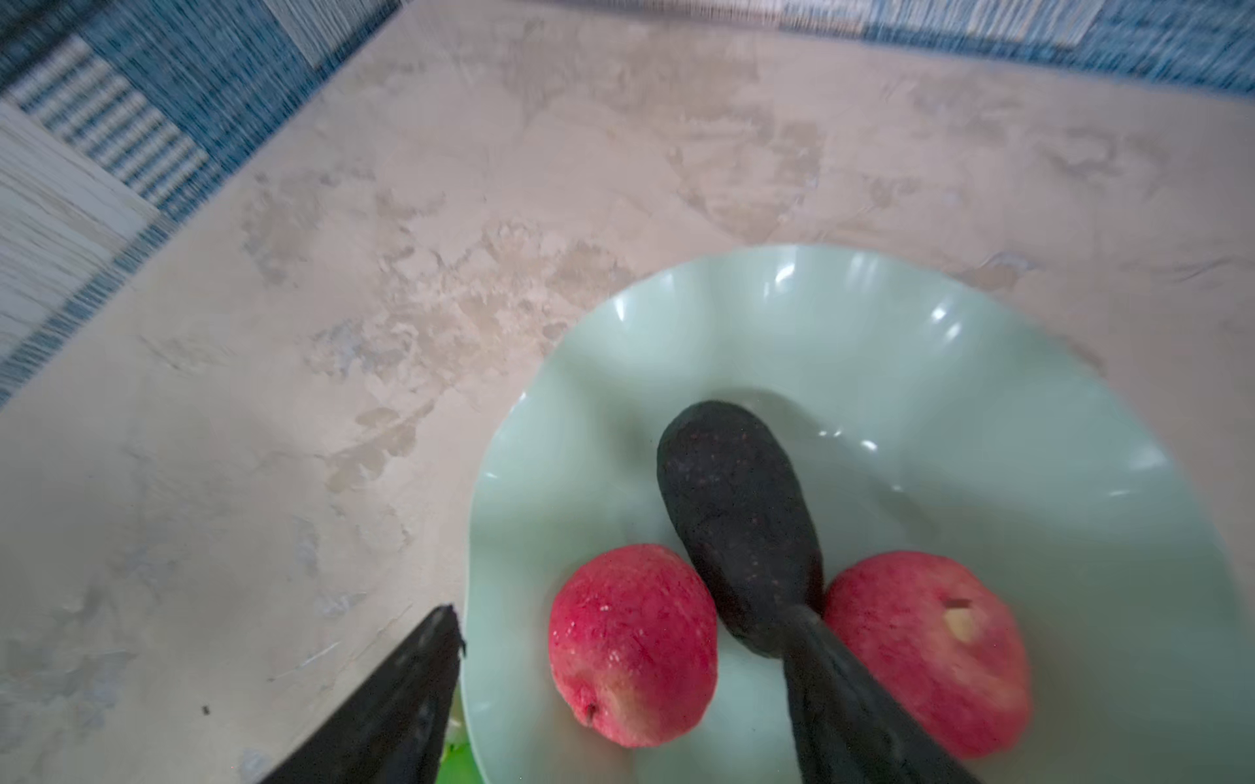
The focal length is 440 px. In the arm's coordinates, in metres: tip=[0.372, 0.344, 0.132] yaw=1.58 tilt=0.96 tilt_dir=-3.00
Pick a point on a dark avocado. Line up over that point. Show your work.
Dark avocado: at (729, 485)
Spot straight below the gripper: (644, 637)
Gap right in the image ≈ 0.030 m
Gap up in the image ≈ 0.045 m
Image right, in the arm's axes = (cos(yaw), sin(yaw)) = (cos(1.58), sin(1.58)) = (-0.009, 1.000)
Image up, in the arm's axes = (-sin(yaw), cos(yaw)) = (-1.000, -0.009)
Move = gap right × image right + gap up × image up = 0.030 × (-0.009, 1.000) + 0.045 × (-1.000, -0.009) = (-0.045, 0.030) m
New position = tip + move = (0.372, 0.344) + (-0.045, 0.030) = (0.327, 0.374) m
Length of the move = √((-0.045)² + 0.030²) = 0.054 m
Lined up to begin with (within 0.02 m)? 0.054 ≥ 0.02, so no
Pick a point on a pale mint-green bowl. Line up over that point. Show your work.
Pale mint-green bowl: at (961, 442)
Spot straight below the gripper: (644, 637)
Gap right in the image ≈ 0.118 m
Gap up in the image ≈ 0.058 m
Image right, in the arm's axes = (cos(yaw), sin(yaw)) = (cos(1.58), sin(1.58)) = (-0.009, 1.000)
Image up, in the arm's axes = (-sin(yaw), cos(yaw)) = (-1.000, -0.009)
Move = gap right × image right + gap up × image up = 0.118 × (-0.009, 1.000) + 0.058 × (-1.000, -0.009) = (-0.059, 0.117) m
New position = tip + move = (0.372, 0.344) + (-0.059, 0.117) = (0.313, 0.461) m
Length of the move = √((-0.059)² + 0.117²) = 0.131 m
Lined up to begin with (within 0.02 m)? 0.131 ≥ 0.02, so no
